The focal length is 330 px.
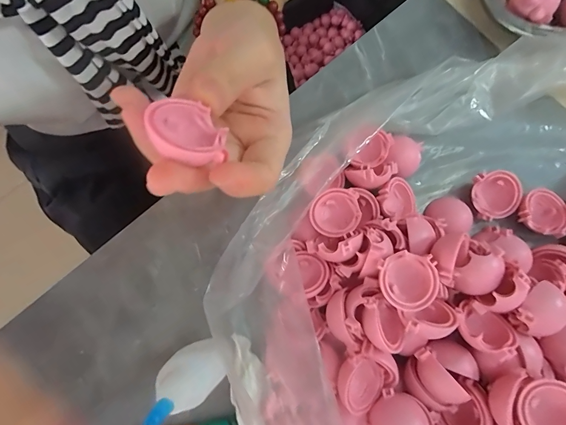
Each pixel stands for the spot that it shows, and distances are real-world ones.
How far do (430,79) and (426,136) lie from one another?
1.56 inches

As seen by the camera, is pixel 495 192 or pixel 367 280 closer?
pixel 367 280

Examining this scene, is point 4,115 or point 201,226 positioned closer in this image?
point 201,226

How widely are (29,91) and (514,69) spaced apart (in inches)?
13.00

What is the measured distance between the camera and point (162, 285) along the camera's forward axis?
0.681 ft

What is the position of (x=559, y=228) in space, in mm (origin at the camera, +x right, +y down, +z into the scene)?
(172, 10, 203)

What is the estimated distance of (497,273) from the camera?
17.1 cm

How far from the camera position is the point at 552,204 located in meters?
0.210

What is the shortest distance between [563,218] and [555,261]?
32 mm

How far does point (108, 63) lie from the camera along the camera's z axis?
23.9cm

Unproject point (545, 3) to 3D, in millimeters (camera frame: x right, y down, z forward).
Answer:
(175, -140, 217)

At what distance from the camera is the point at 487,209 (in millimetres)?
209

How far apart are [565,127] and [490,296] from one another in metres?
0.151

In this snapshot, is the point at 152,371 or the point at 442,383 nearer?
the point at 442,383

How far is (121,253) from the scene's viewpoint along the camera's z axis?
20.9 centimetres

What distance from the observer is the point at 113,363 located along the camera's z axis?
0.195 meters

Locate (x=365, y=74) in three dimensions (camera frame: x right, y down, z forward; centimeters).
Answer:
(6.0, -10.0, 23.5)

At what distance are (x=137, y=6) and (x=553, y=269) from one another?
0.993 ft

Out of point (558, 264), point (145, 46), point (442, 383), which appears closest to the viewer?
point (442, 383)

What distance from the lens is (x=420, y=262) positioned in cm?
17.0

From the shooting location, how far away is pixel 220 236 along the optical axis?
0.214 metres

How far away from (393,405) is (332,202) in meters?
0.113

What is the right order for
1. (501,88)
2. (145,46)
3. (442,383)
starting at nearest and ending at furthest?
1. (442,383)
2. (501,88)
3. (145,46)
